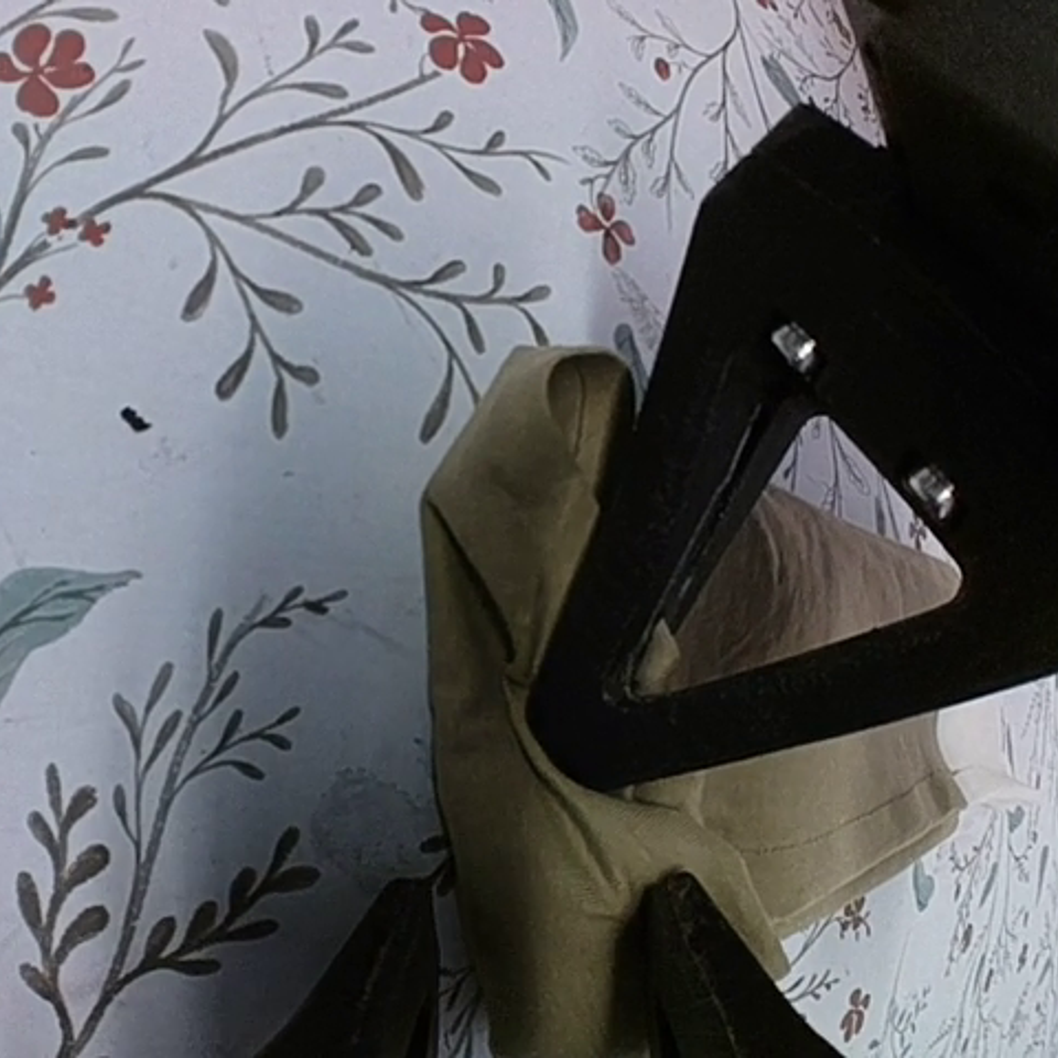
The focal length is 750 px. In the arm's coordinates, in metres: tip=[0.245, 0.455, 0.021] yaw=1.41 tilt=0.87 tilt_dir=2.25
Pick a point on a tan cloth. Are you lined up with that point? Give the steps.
Tan cloth: at (794, 832)
Where the gripper would land if lowered straight down: (540, 907)
Error right in the picture ~ 0.063 m
Error up in the picture ~ -0.003 m
Picture right, in the arm's axes = (cos(yaw), sin(yaw)) = (cos(1.41), sin(1.41)) = (0.160, 0.987)
Picture up, in the arm's axes = (-sin(yaw), cos(yaw)) = (-0.987, 0.160)
Move = error right * picture right + error up * picture up = 0.063 * (0.160, 0.987) + (-0.003) * (-0.987, 0.160) = (0.013, 0.062) m
Target = tip + move = (0.245, 0.455) + (0.013, 0.062) = (0.258, 0.517) m
Distance to move = sqrt(0.013**2 + 0.062**2) = 0.063 m
Lined up (within 0.02 m)? 0.063 >= 0.02, so no
